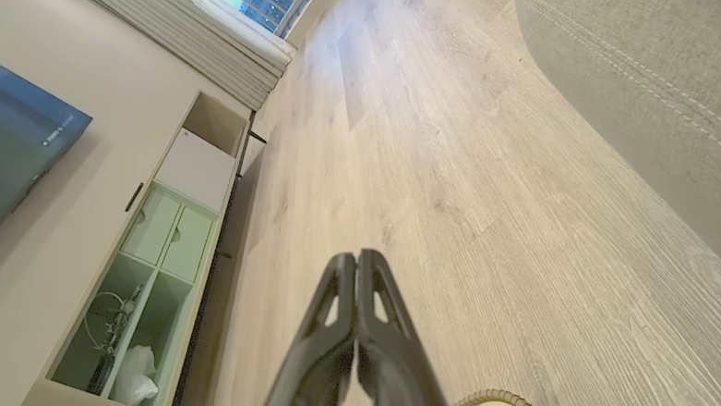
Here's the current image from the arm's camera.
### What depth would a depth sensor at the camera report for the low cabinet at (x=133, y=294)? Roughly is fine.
Looks like 1.6 m.

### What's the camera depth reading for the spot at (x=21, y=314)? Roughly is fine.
It's about 1.5 m away.

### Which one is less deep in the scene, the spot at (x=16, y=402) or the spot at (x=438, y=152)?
Going with the spot at (x=438, y=152).

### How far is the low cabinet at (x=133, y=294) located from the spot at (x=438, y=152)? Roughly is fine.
Roughly 1.2 m.

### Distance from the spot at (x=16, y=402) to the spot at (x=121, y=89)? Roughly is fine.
Roughly 2.0 m in a straight line.

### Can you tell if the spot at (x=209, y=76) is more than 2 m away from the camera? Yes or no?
Yes

